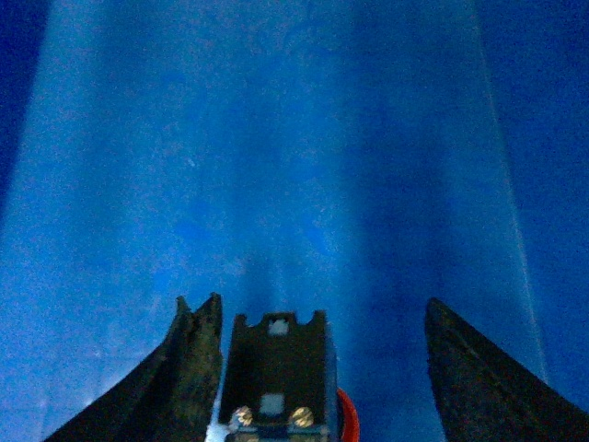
Input: I'd like the distance from the camera to the box located at (276,137). [cm] Answer in JSON.
Output: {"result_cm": 25.0}
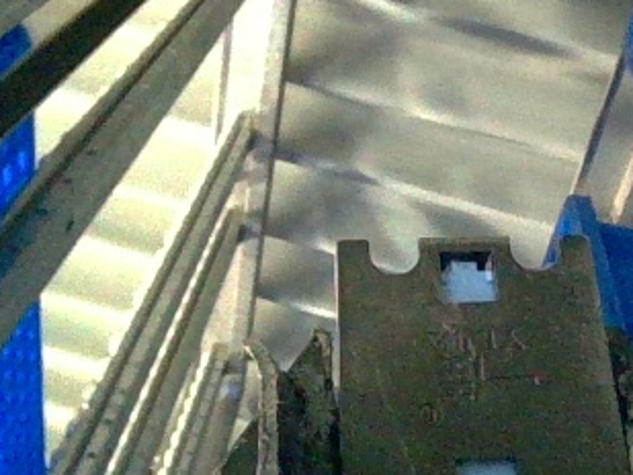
Input: I'd like the distance from the camera to the spot at pixel (46,224). [cm] Answer in JSON.
Output: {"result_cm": 44.0}
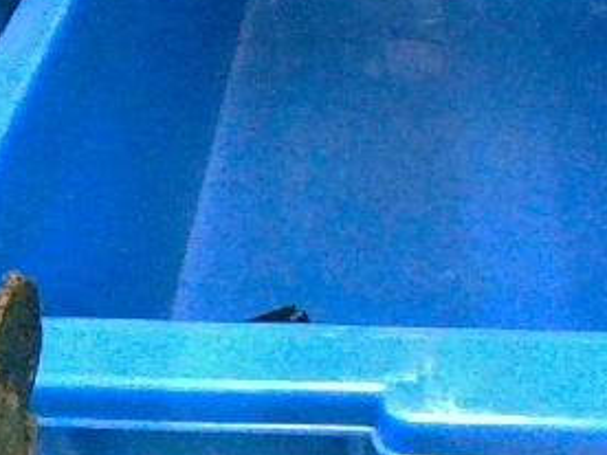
Input: I'd like the distance from the camera to the empty blue box located at (476,374). [cm] Answer in JSON.
Output: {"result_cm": 16.6}
